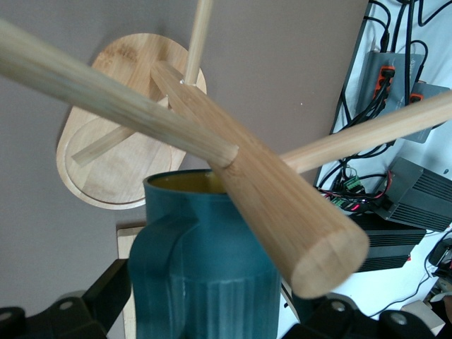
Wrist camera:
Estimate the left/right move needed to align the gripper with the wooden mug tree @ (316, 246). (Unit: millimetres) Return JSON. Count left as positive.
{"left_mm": -32}

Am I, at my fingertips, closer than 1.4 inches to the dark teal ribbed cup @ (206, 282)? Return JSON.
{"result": false}

